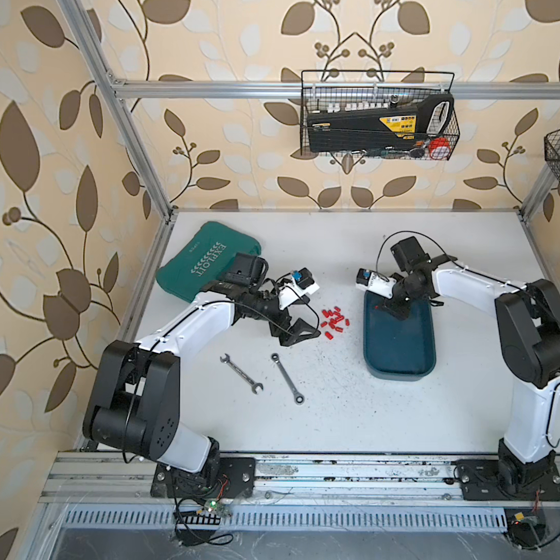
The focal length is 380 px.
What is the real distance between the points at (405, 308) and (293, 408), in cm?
34.3
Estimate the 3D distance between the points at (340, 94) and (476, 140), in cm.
40.9
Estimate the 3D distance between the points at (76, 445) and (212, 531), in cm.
38.2
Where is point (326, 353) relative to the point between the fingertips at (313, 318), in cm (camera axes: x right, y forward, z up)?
3.0, 8.3, -10.3
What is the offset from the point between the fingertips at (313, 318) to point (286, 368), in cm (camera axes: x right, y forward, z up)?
-6.5, 5.8, -13.1
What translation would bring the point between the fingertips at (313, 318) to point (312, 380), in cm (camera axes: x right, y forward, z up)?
-0.3, 4.3, -15.4
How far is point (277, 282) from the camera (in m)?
0.759
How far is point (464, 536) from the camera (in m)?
0.697
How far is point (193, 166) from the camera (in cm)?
113.8
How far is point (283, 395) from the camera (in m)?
0.864
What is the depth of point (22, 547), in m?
0.694
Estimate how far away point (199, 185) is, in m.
1.200
